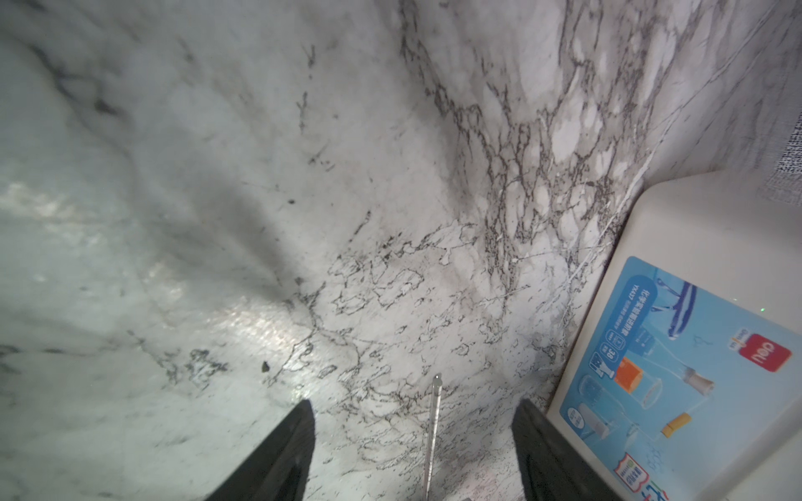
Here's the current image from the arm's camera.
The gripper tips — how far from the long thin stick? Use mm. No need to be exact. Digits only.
97
